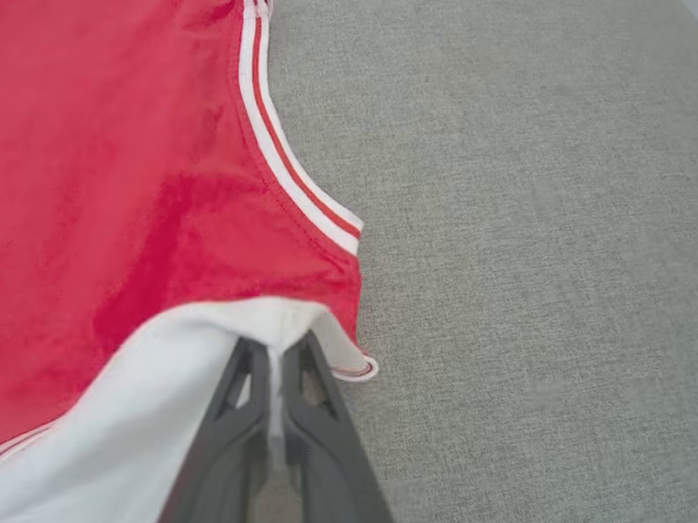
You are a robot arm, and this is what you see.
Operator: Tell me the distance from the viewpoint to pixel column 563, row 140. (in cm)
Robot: Estimated at 27.3cm.
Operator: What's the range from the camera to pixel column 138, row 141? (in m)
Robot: The camera is 0.230m from pixel column 138, row 141.
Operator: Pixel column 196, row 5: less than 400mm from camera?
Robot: Yes
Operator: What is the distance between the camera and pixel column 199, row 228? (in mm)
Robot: Looks like 215mm.
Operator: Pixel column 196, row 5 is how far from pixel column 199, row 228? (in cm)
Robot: Close to 13.2cm.
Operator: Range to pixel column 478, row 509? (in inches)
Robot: Maybe 7.2in.
